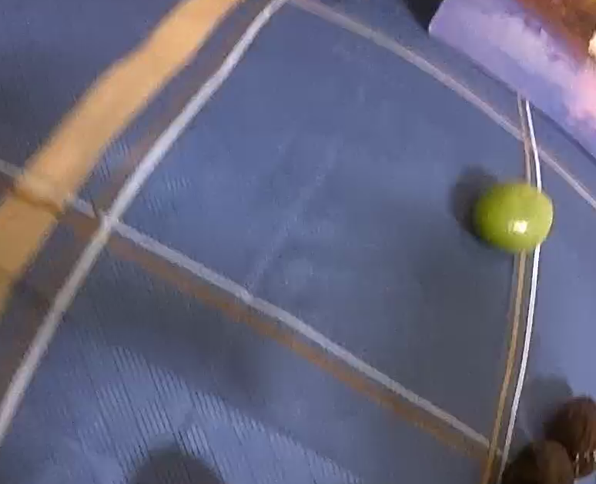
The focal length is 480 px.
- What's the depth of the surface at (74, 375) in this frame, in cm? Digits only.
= 14.0
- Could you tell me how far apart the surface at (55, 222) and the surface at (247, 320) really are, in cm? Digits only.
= 8.3
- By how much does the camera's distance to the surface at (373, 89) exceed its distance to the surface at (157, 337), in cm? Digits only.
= 11.5
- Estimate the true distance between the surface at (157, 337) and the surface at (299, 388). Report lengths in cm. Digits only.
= 5.5
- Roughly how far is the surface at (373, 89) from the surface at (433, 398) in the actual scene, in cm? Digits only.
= 17.7
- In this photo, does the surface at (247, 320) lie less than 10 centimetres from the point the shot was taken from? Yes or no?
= No
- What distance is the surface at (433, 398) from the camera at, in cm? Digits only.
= 18.7
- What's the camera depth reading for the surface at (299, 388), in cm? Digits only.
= 16.7
